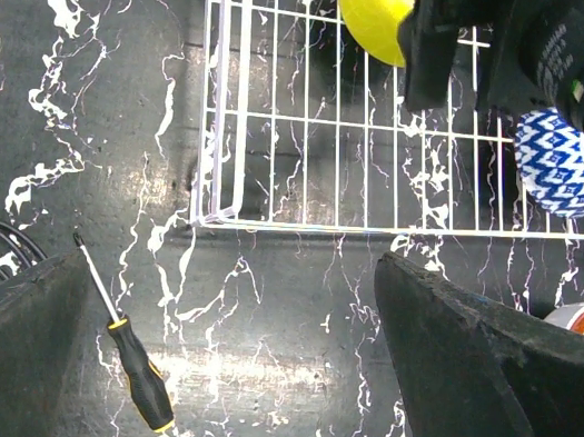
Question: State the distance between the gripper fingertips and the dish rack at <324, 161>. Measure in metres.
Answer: That's about 0.287 metres.

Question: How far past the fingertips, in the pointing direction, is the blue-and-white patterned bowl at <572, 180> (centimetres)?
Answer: Around 18.2 centimetres forward.

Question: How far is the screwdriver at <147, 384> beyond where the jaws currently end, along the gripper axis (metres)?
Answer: Roughly 0.038 metres ahead of the tips.

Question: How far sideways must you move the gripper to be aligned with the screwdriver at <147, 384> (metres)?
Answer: Close to 0.063 metres left.

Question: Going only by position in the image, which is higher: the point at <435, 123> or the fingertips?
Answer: In the image, the point at <435, 123> appears higher than the fingertips.

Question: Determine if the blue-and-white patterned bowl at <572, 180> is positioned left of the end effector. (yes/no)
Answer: no

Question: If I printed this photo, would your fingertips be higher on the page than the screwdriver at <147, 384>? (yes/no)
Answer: Yes.

